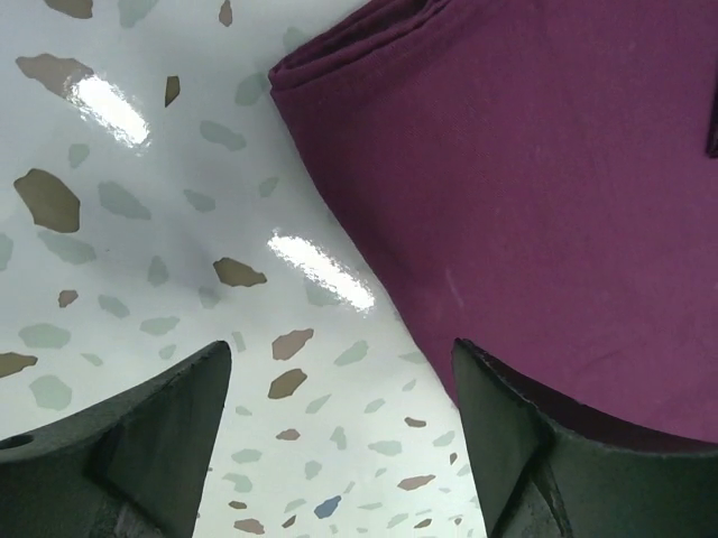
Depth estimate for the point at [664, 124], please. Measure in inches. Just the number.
7
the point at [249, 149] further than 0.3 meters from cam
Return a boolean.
False
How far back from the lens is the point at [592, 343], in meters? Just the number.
0.22
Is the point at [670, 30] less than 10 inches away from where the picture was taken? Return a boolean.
True
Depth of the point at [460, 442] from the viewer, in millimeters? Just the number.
245
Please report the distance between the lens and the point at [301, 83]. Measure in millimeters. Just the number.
130
